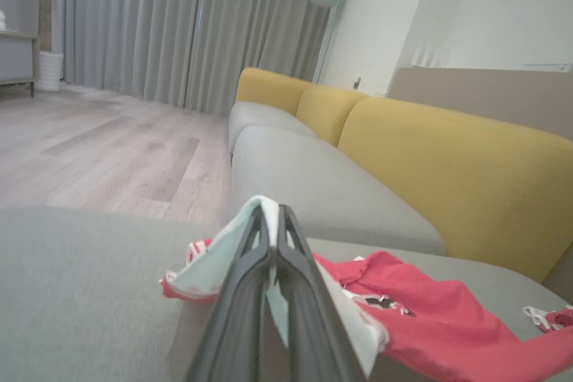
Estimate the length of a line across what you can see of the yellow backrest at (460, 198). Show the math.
Actual span ≈ 41.3 cm
Edges: (446, 248), (483, 118)
Span in pixels = √((483 − 446)² + (248 − 118)²) = 135 px
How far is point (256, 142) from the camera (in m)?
1.225
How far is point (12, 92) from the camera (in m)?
2.297
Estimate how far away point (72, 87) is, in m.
3.036
